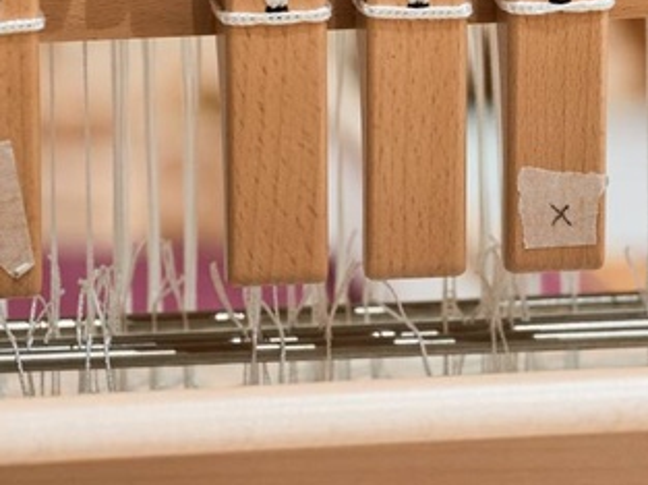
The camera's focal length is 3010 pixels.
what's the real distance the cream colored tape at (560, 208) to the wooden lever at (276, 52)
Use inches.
3.3 in.
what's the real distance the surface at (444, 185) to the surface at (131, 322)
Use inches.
4.9 in.
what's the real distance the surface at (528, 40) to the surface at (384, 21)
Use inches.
1.4 in.
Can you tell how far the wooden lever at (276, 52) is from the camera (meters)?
0.732 m.
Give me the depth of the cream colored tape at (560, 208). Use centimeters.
75.6 cm.
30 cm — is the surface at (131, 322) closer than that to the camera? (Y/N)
N.
